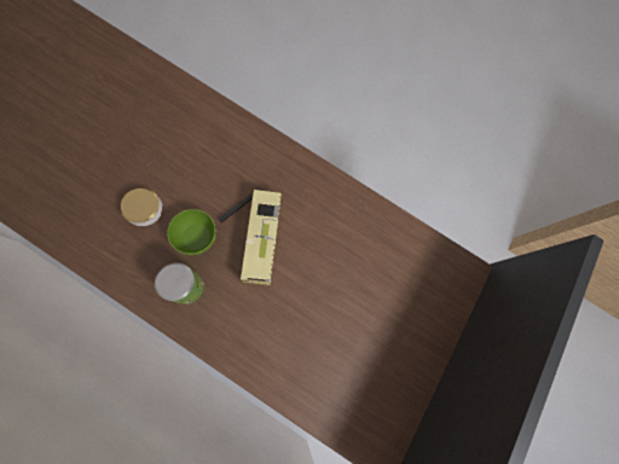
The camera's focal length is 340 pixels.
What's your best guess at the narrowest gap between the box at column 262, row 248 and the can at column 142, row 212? Roughly 21.0 centimetres
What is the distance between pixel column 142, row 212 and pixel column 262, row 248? Roughly 28.7 centimetres
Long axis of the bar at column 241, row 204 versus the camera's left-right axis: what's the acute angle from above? Roughly 43°
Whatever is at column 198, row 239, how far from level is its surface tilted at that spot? Roughly 1°
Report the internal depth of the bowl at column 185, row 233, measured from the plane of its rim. Roughly 4.8 centimetres
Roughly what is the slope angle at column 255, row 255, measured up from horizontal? Roughly 0°
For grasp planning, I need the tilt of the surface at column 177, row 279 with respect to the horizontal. Roughly 0°
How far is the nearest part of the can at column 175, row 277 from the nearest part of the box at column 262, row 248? Roughly 8.7 centimetres
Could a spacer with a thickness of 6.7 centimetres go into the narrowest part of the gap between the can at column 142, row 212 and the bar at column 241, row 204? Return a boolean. True
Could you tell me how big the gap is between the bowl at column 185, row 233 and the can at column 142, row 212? Roughly 4.9 centimetres
